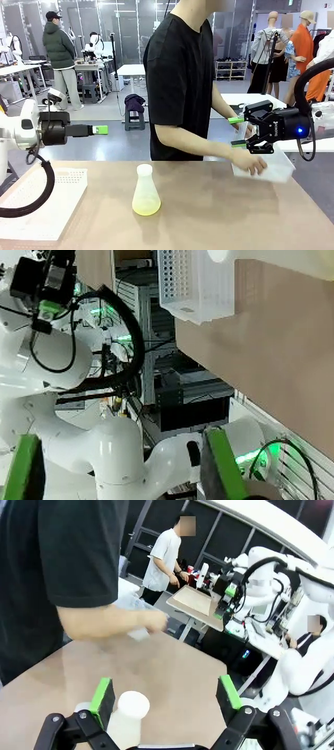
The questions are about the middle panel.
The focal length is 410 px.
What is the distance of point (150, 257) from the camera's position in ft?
12.149

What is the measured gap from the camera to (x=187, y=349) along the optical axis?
97.8 cm

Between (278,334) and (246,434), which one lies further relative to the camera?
(246,434)

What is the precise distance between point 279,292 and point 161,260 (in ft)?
1.160

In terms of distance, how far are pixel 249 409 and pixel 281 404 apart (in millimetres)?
364

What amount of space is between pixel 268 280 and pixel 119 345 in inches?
54.60

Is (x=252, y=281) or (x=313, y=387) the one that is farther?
(x=252, y=281)

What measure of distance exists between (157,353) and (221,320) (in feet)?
4.007

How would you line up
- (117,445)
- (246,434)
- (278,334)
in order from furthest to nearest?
(246,434) → (117,445) → (278,334)

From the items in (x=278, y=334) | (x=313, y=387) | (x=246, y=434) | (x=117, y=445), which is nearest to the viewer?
(x=313, y=387)

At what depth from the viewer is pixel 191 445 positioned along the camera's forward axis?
3.008 feet

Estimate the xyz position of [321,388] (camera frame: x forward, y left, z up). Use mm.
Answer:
(531, -211, -21)

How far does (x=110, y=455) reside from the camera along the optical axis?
84.7 centimetres

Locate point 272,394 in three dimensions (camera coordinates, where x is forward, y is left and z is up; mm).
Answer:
(654, -172, -32)

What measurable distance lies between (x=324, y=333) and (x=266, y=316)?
139 millimetres

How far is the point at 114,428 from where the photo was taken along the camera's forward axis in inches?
34.16

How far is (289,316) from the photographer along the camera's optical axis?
57.7cm

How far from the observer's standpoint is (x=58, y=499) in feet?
12.221

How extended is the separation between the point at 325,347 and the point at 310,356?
0.035 metres

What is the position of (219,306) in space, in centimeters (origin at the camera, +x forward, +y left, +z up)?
(71.6, -9.4, 11.8)

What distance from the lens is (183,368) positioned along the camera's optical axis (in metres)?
2.358

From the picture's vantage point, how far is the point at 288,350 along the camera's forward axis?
0.594m
